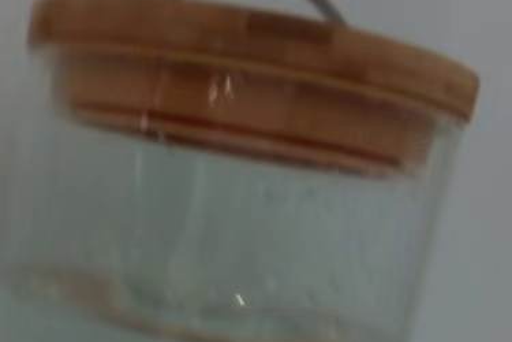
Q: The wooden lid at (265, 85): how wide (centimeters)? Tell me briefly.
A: The wooden lid at (265, 85) has a width of 3.7 cm.
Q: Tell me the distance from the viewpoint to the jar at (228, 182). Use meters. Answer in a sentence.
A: The camera is separated from the jar at (228, 182) by 0.242 m.
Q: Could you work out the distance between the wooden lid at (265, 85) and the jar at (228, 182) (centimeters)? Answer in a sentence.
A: The direct distance between the wooden lid at (265, 85) and the jar at (228, 182) works out to 3.1 cm.
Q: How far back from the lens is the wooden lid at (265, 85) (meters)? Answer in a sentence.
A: The distance between the lens and the wooden lid at (265, 85) is 0.224 m.
